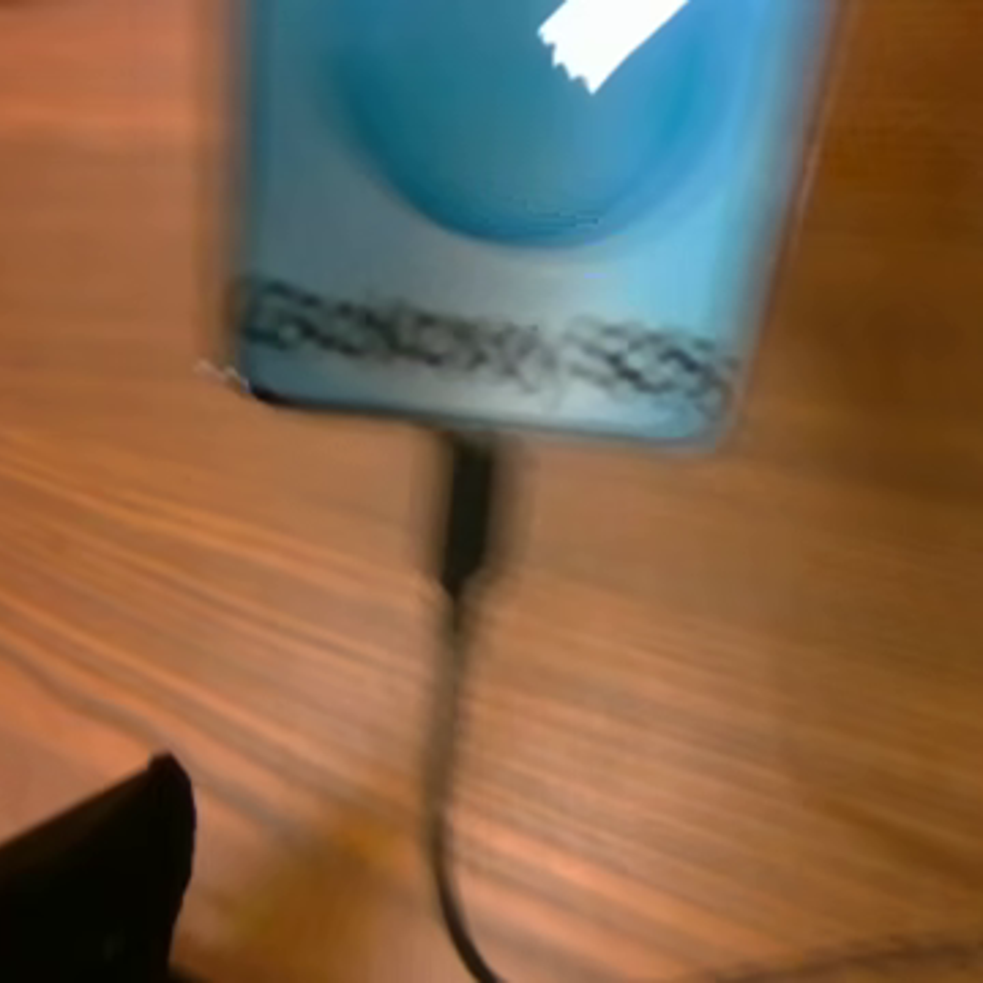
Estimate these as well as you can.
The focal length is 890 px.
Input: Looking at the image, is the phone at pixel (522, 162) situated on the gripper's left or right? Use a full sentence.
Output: In the photo, the phone at pixel (522, 162) is found to the left of the gripper.
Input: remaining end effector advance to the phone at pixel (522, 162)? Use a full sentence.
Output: In the gripper's forward direction, the gap from the tips to the phone at pixel (522, 162) measures 4.2 centimeters.
